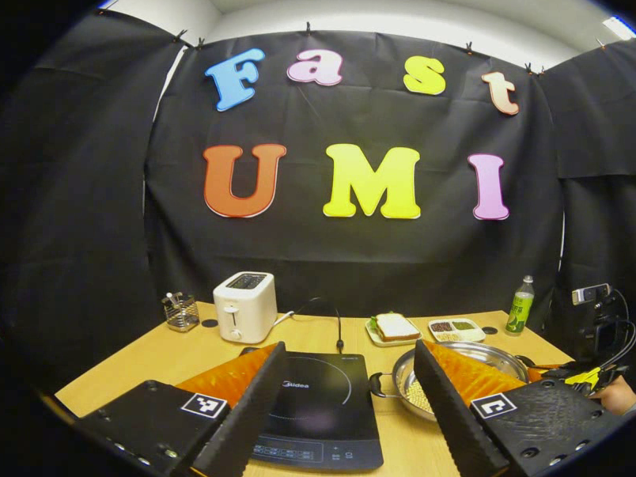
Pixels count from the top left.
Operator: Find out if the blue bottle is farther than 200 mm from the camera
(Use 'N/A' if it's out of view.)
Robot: N/A
Operator: Point to a pot, then give the depth in millimeters. (Use 'N/A' if it's out of view.)
Robot: [486, 353], 383 mm
Operator: What's the z-distance of the cooktop from the camera, in millimeters? (Use 'N/A' if it's out of view.)
Robot: 304 mm
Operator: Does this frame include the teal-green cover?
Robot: no
